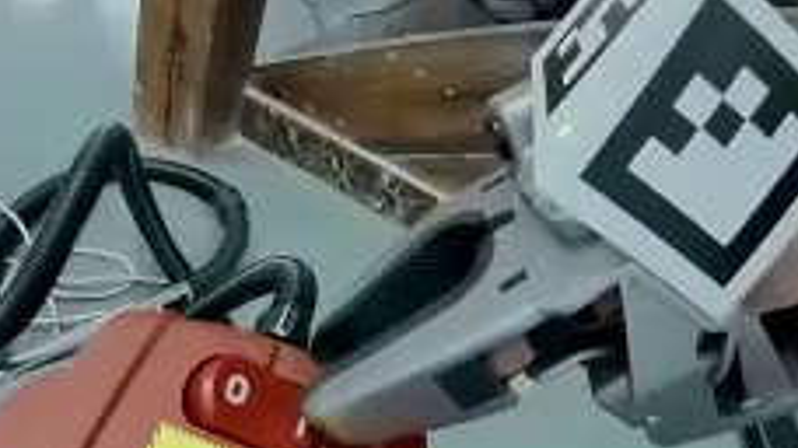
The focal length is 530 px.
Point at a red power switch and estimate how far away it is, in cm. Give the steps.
Pixel: (232, 393)
Edge pixels: (189, 378), (320, 436)
Apparent span = √((320 - 189)² + (436 - 378)²) = 143 px
True span ≈ 5.3 cm
Distance from the camera = focal length × true span / apparent span = 530 × 5.3 / 143 = 19.6 cm
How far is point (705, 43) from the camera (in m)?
0.098
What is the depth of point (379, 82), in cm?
85.5
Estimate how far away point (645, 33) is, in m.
0.099
